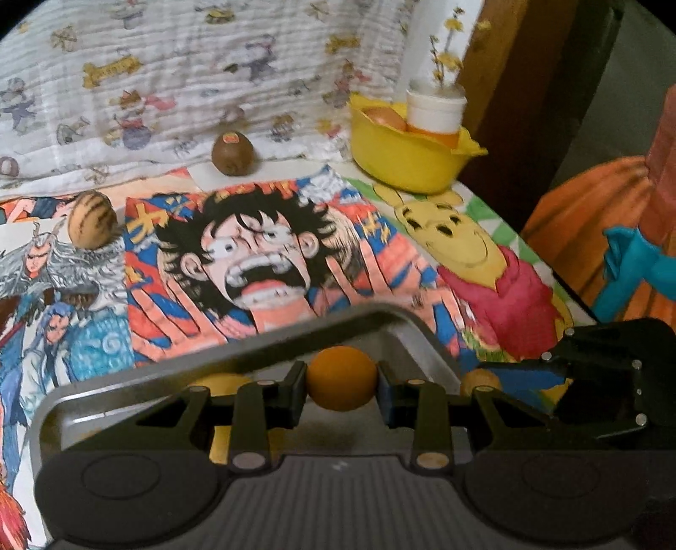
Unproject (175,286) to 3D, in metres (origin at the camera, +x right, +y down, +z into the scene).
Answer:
(-0.137, -0.006, 0.233)

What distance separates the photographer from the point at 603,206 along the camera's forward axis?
454 millimetres

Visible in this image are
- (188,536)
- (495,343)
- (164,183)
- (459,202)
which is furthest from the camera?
(459,202)

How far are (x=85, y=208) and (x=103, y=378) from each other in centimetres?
15.6

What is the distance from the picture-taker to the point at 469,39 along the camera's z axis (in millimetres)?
362

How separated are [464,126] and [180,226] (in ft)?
1.535

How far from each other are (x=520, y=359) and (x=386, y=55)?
48.0 centimetres

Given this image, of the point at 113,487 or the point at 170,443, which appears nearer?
the point at 113,487

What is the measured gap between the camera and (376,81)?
43.3 cm

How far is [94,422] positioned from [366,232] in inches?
11.55

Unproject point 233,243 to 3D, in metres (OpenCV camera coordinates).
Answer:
(-0.102, -0.047, 0.281)

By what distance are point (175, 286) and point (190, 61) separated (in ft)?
0.880

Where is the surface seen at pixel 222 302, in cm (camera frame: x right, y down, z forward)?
(-9.4, 0.7, 23.6)

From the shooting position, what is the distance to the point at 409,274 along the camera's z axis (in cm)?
28.4

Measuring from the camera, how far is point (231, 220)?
0.985ft

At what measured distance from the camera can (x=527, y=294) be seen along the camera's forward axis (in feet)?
1.120

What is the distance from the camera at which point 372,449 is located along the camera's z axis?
18.3cm

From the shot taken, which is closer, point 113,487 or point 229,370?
point 113,487

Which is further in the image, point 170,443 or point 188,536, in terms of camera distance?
point 170,443

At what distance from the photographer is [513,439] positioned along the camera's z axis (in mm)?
62

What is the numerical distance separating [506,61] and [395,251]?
0.395 m

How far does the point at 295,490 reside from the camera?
0.158ft

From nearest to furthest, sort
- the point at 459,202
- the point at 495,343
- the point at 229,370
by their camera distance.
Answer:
the point at 229,370
the point at 495,343
the point at 459,202
